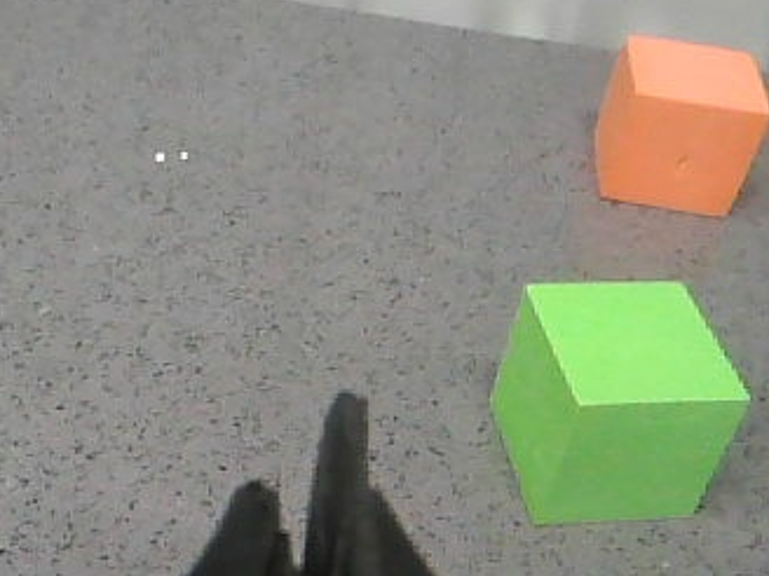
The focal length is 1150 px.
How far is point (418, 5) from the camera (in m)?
0.687
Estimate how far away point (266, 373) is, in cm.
44.8
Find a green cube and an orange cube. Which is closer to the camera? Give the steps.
Green cube: pixel (617, 401), depth ≈ 36.9 cm
Orange cube: pixel (685, 113), depth ≈ 52.7 cm
Depths: 36.9 < 52.7
Closer: green cube
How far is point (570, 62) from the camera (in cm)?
66.9
